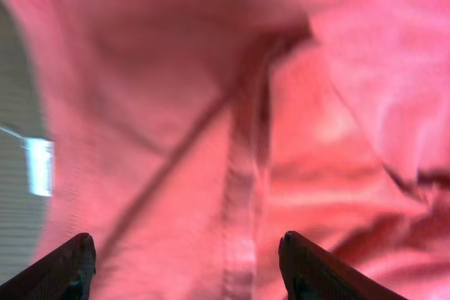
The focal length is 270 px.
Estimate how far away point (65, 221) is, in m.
0.15
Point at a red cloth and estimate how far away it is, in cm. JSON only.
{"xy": [249, 115], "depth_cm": 15.3}
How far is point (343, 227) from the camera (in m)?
0.18
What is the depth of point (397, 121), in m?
0.17
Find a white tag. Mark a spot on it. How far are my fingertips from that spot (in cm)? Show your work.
Where the fingertips would meet: pixel (185, 246), depth ~ 9.5 cm
White tag: pixel (38, 146), depth ~ 14.4 cm
Forward = object depth - fingertip depth = 14.4 - 9.5 = 4.9 cm
Right of the fingertips ~ -7.9 cm
Down from the fingertips ~ -3.6 cm
Total distance = sqrt(forward**2 + right**2 + down**2) = sqrt(4.9**2 + (-7.9)**2 + (-3.6)**2) = 10.0 cm
